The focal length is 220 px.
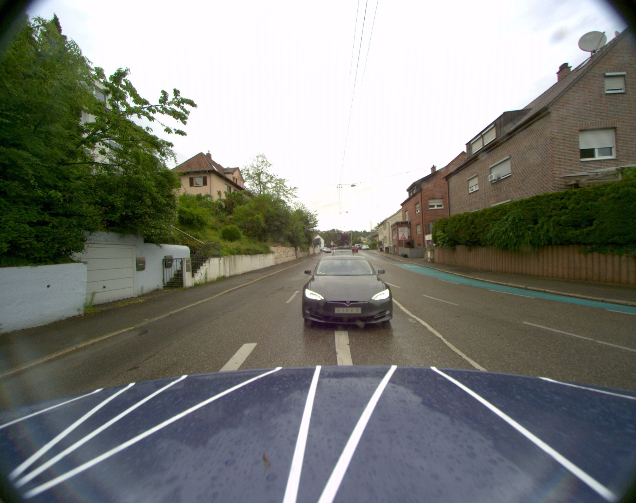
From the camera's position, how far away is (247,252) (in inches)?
701

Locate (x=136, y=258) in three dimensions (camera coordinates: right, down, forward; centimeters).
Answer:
(-776, 17, 948)

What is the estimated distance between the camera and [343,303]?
4326mm

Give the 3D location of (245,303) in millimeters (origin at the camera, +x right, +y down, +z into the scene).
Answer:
(-2601, 1741, 7890)

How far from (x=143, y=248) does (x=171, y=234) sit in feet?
4.00

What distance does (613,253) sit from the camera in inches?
347

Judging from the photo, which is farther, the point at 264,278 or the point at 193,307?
the point at 264,278

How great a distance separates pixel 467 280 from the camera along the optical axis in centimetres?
1220

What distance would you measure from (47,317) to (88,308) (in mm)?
833

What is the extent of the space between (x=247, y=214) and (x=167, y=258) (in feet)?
36.3

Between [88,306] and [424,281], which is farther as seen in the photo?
[424,281]

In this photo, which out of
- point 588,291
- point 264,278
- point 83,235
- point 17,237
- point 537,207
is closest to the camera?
point 17,237

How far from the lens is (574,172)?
1180cm

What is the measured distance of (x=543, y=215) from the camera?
10348mm

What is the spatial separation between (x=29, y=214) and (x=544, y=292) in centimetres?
1560

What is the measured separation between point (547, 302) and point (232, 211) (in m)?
25.9

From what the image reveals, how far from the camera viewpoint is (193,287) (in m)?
11.2

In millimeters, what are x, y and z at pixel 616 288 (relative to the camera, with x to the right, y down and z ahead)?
(11531, 1328, 8650)

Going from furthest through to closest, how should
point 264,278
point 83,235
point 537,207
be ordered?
1. point 264,278
2. point 537,207
3. point 83,235

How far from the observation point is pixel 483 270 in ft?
46.5

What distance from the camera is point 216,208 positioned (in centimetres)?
2420

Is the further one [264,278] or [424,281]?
[264,278]

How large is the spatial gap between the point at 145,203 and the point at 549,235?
16.9 m
